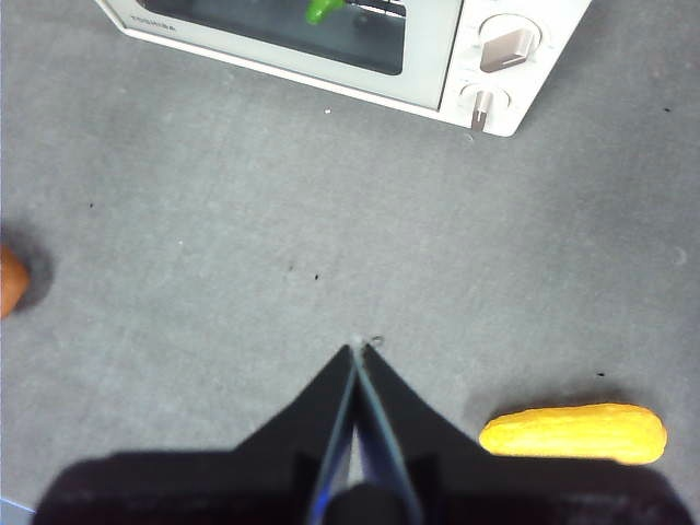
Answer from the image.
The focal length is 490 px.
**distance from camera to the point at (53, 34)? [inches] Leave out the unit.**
18.9

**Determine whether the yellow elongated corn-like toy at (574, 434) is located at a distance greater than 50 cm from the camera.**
no

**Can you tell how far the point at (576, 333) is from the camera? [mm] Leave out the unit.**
415

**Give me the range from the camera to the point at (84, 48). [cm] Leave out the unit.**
47.5

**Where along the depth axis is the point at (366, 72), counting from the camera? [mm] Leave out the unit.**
393

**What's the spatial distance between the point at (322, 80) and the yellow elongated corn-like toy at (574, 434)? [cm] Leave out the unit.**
34.7

